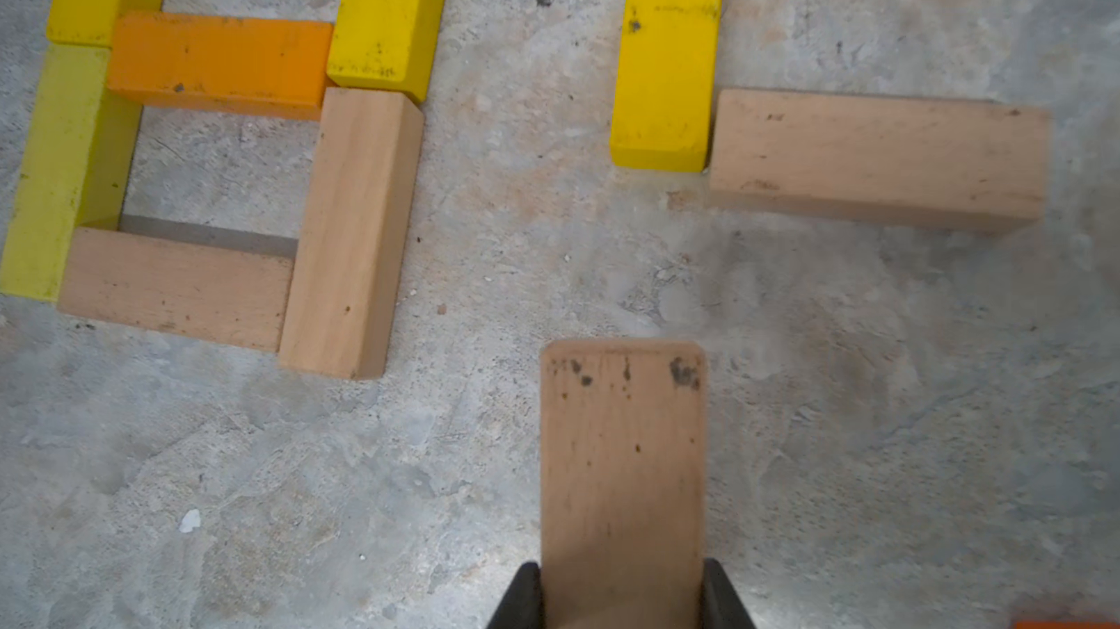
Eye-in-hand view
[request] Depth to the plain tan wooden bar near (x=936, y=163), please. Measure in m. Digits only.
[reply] 0.132
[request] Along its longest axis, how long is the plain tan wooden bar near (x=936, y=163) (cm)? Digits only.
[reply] 9.1
